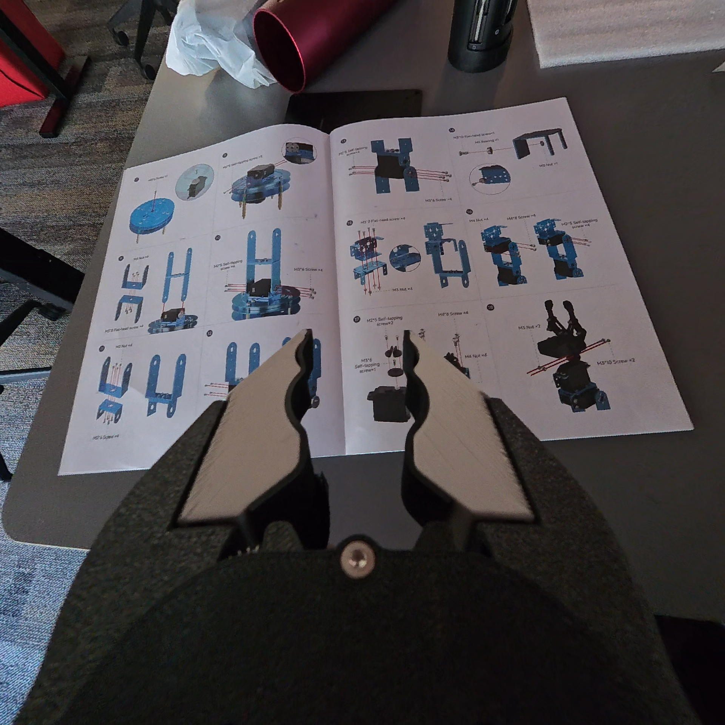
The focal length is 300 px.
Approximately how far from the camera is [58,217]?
54.05 inches

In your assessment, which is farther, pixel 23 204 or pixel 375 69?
pixel 23 204

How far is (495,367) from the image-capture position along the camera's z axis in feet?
0.672

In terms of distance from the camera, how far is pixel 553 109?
264mm

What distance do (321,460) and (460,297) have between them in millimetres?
151

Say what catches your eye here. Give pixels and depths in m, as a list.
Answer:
- grey table (627, 510): 0.174 m
- black cylinder (482, 35): 0.265 m
- red tube (313, 43): 0.271 m
- black plate (353, 106): 0.292 m
- open instruction booklet (337, 251): 0.242 m

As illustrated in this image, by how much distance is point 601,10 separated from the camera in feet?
0.940

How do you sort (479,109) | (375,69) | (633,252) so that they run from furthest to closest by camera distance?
1. (375,69)
2. (479,109)
3. (633,252)

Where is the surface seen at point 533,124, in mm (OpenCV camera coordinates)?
(147, -205, 262)

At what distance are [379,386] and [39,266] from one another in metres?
0.816

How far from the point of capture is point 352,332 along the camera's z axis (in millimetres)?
220

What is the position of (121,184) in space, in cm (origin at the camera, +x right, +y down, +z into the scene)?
(-23.5, -17.4, 29.6)

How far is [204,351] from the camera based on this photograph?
0.742ft

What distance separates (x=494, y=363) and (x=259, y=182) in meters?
0.240

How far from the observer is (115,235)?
27.8cm

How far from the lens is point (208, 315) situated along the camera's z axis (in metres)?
0.234

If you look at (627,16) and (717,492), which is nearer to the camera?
(717,492)

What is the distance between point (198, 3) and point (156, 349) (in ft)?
0.998
